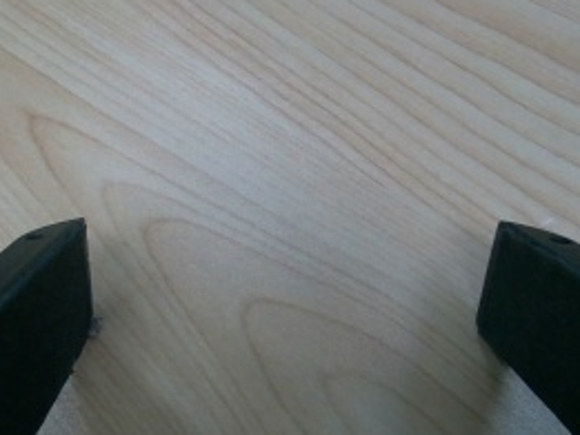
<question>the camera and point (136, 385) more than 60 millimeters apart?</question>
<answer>Yep</answer>
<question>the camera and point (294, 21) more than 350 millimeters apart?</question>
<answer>Nope</answer>
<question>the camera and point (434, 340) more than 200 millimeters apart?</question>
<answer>Nope</answer>
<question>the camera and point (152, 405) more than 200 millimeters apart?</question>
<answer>Nope</answer>
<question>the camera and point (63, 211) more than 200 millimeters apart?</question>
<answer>Nope</answer>
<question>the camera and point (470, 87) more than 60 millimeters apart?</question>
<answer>Yep</answer>
